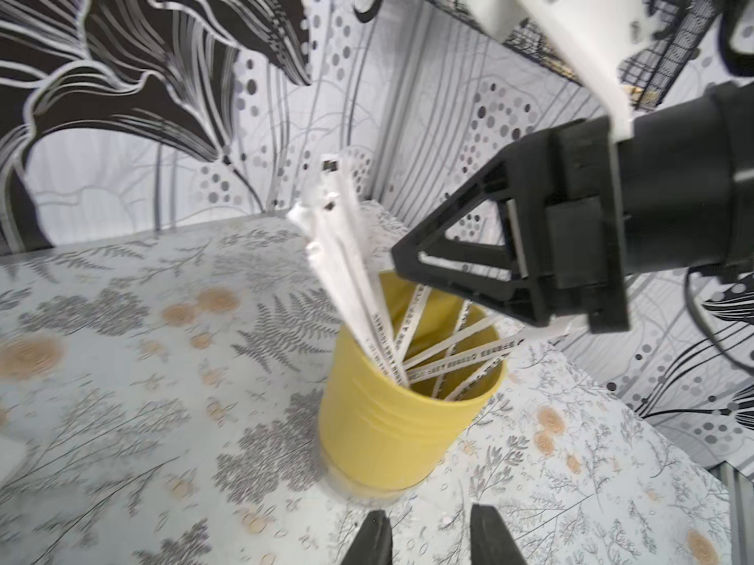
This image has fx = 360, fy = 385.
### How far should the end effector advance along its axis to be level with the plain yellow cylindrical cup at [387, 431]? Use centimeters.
Approximately 10.7 centimeters.

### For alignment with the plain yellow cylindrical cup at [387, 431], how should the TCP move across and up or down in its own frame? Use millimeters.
You'd move 25 millimeters left and 70 millimeters down.

